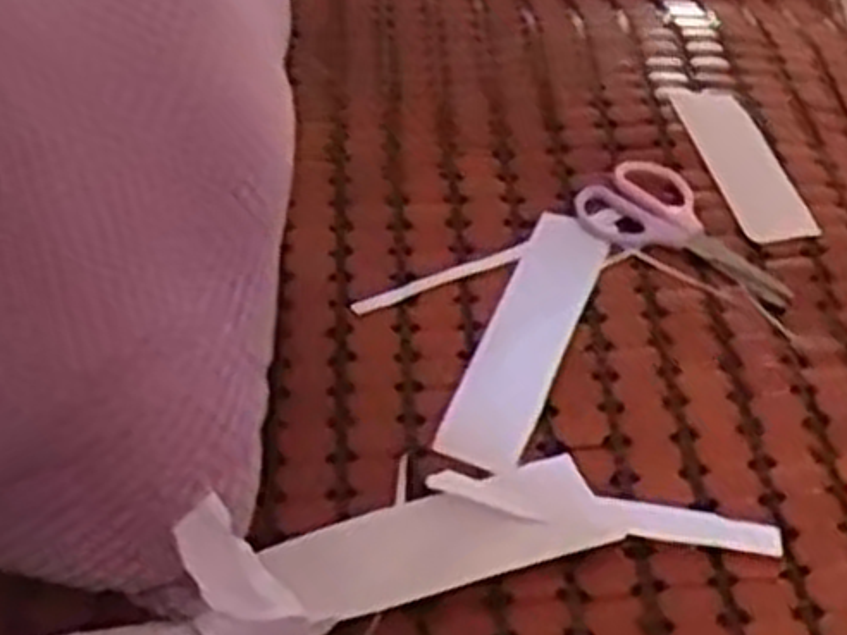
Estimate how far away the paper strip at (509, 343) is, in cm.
59.9
